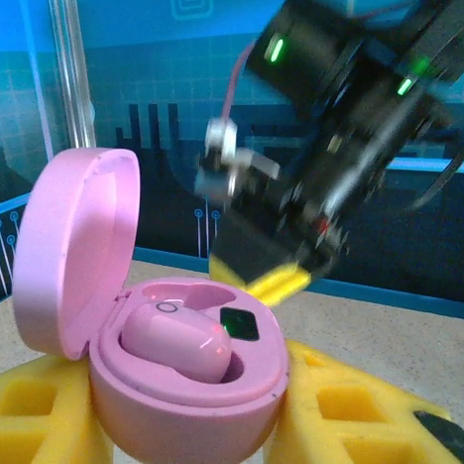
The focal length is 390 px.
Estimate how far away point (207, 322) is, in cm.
6.8
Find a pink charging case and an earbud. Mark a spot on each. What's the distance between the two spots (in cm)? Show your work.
Pink charging case: at (165, 416), depth ≈ 5.8 cm
Earbud: at (167, 334), depth ≈ 6.5 cm
Offset across the image ≈ 1.1 cm
Depth offset = 6.5 − 5.8 = 0.7 cm
Straight-line distance = √(offset across the image² + depth offset²) = √(1.1² + 0.7²) = 1.3 cm
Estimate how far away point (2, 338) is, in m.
0.568
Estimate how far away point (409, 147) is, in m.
0.563
